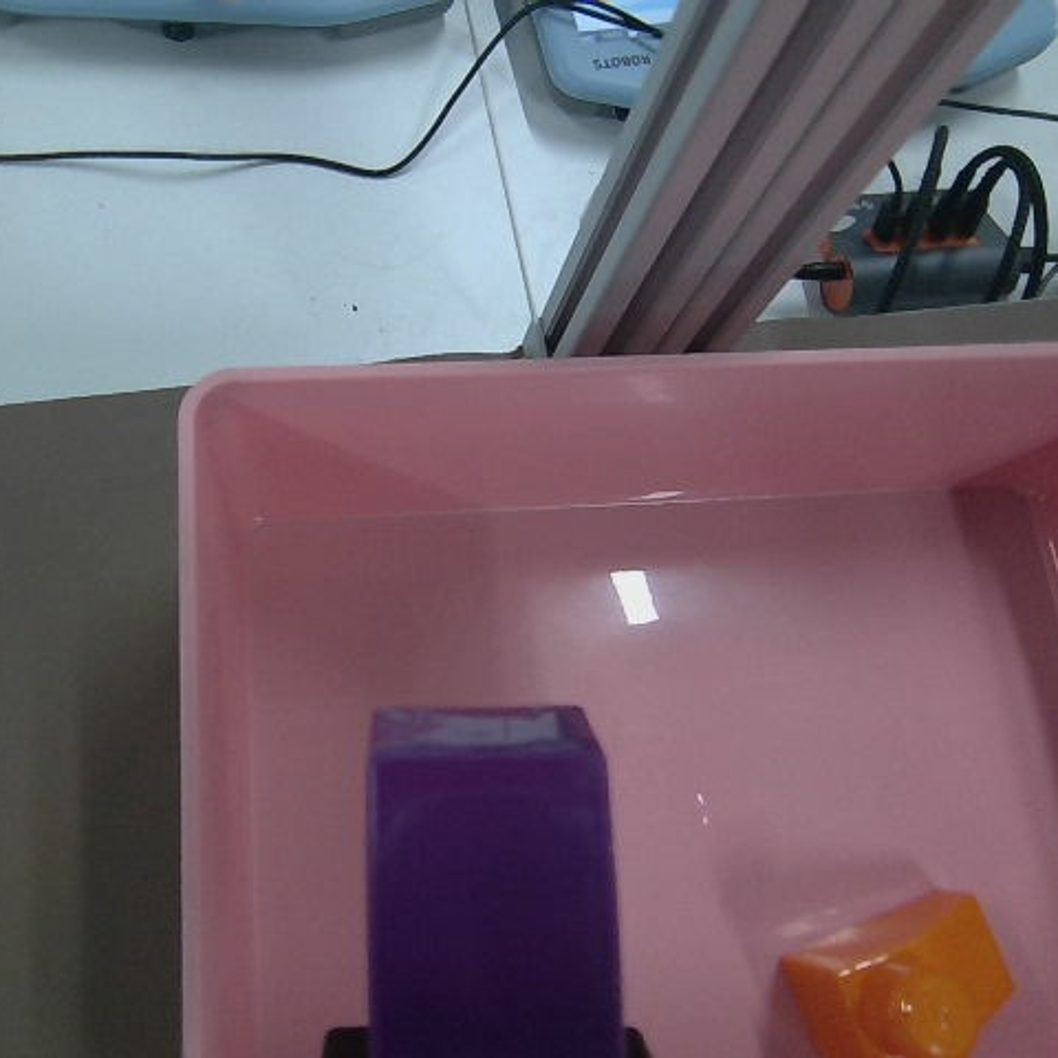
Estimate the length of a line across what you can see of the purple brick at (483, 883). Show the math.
True size ≈ 3.1 cm
Edge pixels: (371, 884), (614, 882)
Apparent size = √((614 − 371)² + (884 − 882)²) = 243 px
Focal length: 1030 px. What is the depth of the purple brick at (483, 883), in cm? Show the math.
Distance = focal length × true size / apparent size = 1030 × 3.1 / 243 = 13.1 cm
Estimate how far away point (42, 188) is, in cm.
52.1
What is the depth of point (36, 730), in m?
0.339
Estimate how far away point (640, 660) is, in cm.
36.2
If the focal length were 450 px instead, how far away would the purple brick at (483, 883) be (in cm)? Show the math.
Distance = focal length × true size / apparent size = 450 × 3.1 / 243 = 5.7 cm
